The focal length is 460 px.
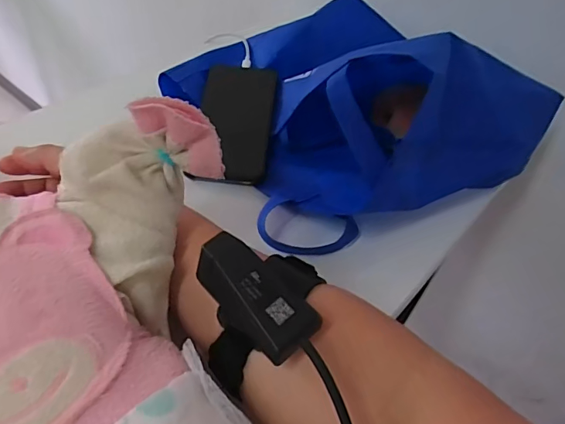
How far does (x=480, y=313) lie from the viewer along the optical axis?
0.810 meters

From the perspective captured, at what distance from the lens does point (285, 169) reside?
428mm

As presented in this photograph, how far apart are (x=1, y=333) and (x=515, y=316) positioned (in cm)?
76.3

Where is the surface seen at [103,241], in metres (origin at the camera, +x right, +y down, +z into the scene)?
(-0.104, 0.017, 0.261)

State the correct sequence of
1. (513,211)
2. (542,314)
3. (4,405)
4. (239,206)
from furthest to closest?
(542,314) → (513,211) → (239,206) → (4,405)

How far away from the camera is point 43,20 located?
122.2 cm

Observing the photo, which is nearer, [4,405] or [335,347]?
[4,405]

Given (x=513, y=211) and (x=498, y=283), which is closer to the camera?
(x=513, y=211)

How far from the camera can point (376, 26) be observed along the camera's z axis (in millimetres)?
521

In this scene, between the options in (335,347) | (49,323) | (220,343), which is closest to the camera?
(49,323)

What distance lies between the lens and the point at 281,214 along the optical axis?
1.329 feet

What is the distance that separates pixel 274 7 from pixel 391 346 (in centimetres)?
78.6

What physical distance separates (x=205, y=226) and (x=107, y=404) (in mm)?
133

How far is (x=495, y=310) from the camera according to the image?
784mm

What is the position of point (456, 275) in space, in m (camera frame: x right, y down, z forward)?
(0.305, 0.110, 0.808)

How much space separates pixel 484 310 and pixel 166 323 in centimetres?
67.9

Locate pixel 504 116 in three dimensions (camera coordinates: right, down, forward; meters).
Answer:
(0.193, -0.083, 0.400)

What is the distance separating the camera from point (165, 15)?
1.007 meters

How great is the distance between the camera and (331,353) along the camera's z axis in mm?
242

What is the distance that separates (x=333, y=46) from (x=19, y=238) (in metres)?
0.394

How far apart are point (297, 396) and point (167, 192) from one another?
137 mm

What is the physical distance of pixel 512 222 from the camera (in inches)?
26.14

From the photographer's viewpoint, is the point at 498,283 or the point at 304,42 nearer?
the point at 304,42
